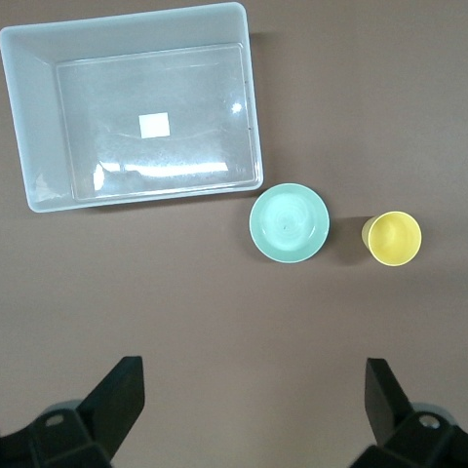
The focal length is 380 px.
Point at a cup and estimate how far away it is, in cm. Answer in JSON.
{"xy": [394, 239], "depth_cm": 60.0}
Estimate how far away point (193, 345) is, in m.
0.630
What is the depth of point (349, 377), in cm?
63.9
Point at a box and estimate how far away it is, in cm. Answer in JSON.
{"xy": [31, 184], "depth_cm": 51.2}
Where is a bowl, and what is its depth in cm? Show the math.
Pixel: (290, 222)
Edge pixels: (249, 223), (330, 223)
Size in pixels = 330 − 249 = 81 px
Actual size ≈ 12.3 cm
Depth = focal length × actual size / size in pixels = 380 × 12.3 / 81 = 57.7 cm
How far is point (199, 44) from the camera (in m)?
0.571
